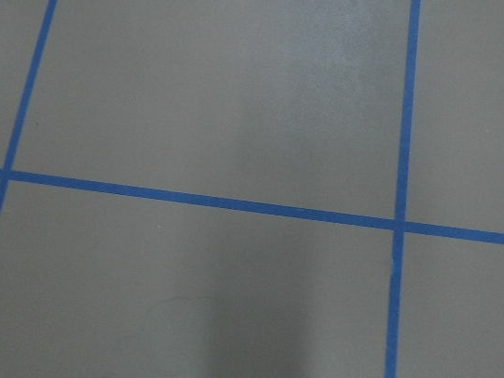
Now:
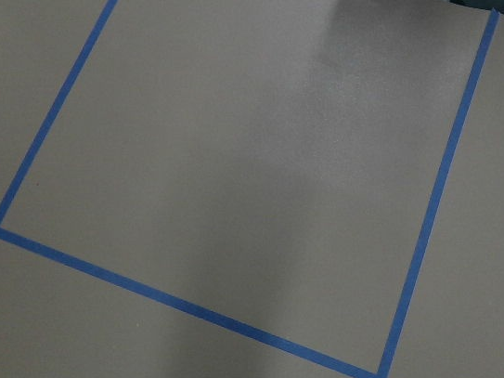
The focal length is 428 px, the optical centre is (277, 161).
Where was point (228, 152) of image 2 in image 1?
[209, 54]
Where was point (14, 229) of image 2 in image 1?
[26, 169]
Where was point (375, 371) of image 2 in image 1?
[392, 217]
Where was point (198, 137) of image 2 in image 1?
[177, 48]
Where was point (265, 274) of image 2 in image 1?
[268, 154]
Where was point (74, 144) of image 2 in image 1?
[65, 81]
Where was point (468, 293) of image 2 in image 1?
[465, 127]
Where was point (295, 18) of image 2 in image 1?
out of view
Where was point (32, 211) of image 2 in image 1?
[39, 149]
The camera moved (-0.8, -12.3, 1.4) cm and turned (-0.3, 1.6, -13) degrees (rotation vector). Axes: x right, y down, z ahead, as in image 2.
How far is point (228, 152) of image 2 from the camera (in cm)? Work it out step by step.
Match in image 1: (209, 54)
Lens distortion: small
With the camera's turn undone = (209, 54) rotated by (0.3, -1.6, 13) degrees = (223, 37)
Shift in y = 37 - 152 = -115 px
Pixels from centre = 37 - 161 = -124 px
Depth = (focal length * move down - pixels from centre * move ahead) / shift = (428 * (-12.3) - (-124) * 1.4) / (-115) = (-5264.4 - (-173.6)) / (-115) = -5090.8 / (-115) = 44.3 cm
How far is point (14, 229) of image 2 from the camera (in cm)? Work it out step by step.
Match in image 1: (26, 169)
Lens distortion: small
With the camera's turn undone = (26, 169) rotated by (0.3, -1.6, 13) degrees = (15, 108)
Shift in y = 108 - 229 = -121 px
Pixels from centre = 108 - 161 = -53 px
Depth = (focal length * move down - pixels from centre * move ahead) / shift = (428 * (-12.3) - (-53) * 1.4) / (-121) = (-5264.4 - (-74.2)) / (-121) = -5190.2 / (-121) = 42.9 cm
